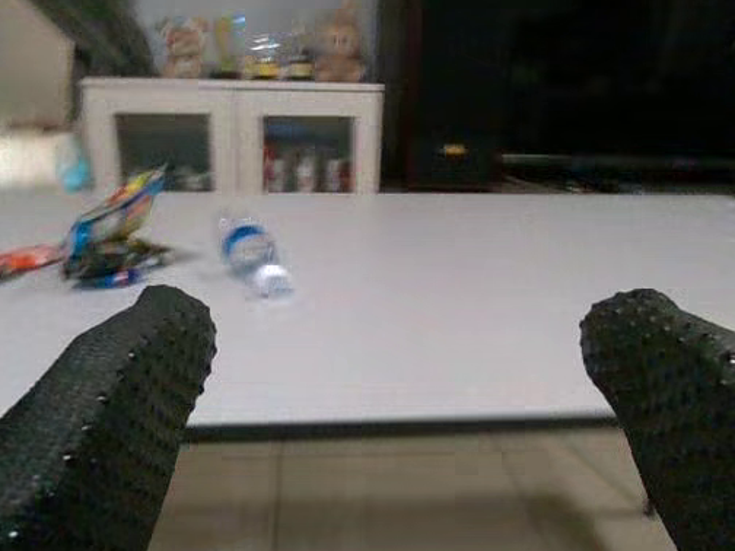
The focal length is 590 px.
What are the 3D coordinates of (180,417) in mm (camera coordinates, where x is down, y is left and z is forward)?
(22, 29, 87)

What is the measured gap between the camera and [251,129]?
1295 millimetres

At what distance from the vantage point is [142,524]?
2.93 inches

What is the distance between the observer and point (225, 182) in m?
1.331

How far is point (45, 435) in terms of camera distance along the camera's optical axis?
6.1 cm

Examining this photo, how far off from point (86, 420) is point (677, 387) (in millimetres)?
76

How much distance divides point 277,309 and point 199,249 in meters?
0.206

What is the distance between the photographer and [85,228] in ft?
1.813

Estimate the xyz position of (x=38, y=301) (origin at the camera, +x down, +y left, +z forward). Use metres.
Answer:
(0.022, 0.285, 0.492)

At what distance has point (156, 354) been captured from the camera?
0.080 m

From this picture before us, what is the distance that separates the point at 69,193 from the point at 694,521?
3.245 ft

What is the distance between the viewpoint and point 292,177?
136.7cm

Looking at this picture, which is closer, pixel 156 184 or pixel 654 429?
pixel 654 429

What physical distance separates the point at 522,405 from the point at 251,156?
1.087 meters

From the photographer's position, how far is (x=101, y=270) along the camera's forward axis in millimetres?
549

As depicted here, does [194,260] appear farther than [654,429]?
Yes

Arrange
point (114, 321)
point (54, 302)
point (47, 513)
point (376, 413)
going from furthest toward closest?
point (54, 302), point (376, 413), point (114, 321), point (47, 513)

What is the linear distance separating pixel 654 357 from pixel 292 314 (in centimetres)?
40.3

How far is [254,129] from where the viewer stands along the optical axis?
1296 mm

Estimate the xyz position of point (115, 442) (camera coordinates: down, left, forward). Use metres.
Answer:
(0.020, 0.030, 0.067)

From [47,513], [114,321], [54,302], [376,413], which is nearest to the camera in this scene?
[47,513]

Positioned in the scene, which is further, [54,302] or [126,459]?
[54,302]
